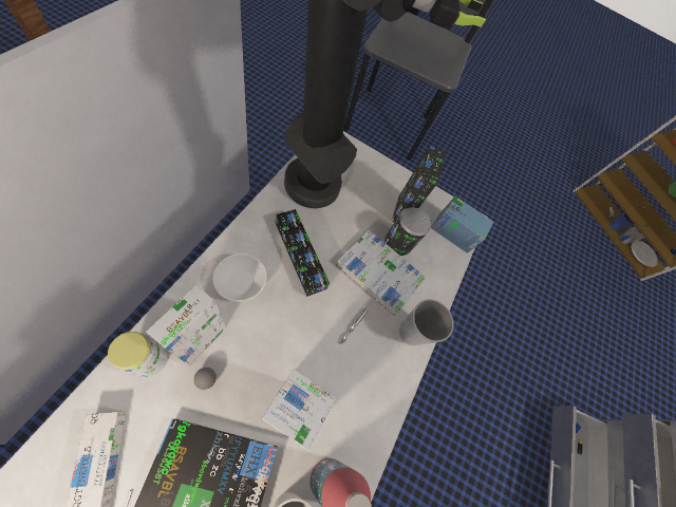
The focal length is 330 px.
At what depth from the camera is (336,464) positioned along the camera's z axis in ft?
1.713

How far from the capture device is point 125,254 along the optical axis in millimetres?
979

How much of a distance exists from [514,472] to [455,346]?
477mm

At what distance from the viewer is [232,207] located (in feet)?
4.803

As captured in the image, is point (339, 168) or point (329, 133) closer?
point (329, 133)

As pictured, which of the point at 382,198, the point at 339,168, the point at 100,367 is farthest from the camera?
the point at 382,198

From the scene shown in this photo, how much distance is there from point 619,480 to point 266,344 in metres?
1.219

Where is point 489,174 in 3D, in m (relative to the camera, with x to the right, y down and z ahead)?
(0.866, -0.449, 1.896)

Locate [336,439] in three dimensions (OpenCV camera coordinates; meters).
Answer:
(-0.003, 0.344, 0.613)

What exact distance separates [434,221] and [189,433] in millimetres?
717

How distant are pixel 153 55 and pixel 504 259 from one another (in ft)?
5.275

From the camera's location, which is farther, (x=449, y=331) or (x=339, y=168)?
(x=339, y=168)

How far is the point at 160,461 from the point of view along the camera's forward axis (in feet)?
1.737

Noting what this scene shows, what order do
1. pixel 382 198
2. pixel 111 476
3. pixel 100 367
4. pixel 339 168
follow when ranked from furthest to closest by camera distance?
pixel 382 198, pixel 339 168, pixel 100 367, pixel 111 476

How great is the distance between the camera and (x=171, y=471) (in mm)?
527

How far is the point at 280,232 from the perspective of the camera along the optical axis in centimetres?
76.4

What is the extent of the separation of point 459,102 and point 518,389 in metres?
1.707

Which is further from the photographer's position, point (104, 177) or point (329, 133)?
point (104, 177)

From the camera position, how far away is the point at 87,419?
52.1 centimetres

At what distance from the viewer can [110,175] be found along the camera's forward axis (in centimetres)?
77.3

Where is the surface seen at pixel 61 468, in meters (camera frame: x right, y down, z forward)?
(-0.431, 0.336, 0.518)

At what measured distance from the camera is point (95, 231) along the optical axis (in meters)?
0.828

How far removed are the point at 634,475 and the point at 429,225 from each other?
39.21 inches
